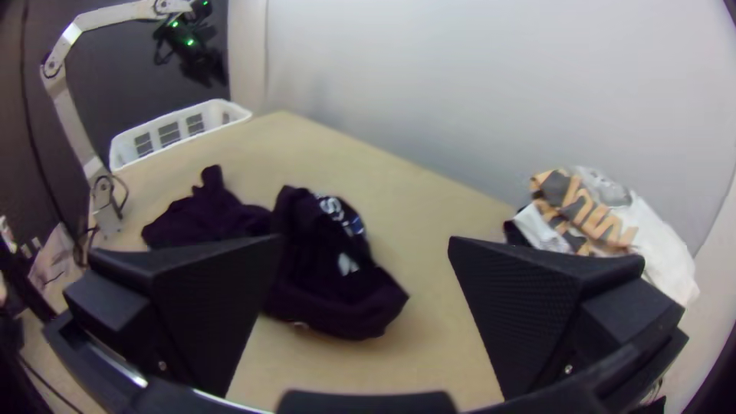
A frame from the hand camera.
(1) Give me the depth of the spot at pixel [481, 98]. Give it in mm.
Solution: 604 mm
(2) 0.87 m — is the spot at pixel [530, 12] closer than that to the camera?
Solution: yes
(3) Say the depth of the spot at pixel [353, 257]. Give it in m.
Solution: 0.30 m
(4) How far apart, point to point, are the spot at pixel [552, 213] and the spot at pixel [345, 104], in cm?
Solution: 77 cm
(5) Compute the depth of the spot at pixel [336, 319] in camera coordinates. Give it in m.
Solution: 0.25 m
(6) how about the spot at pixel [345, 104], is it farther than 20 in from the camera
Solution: yes
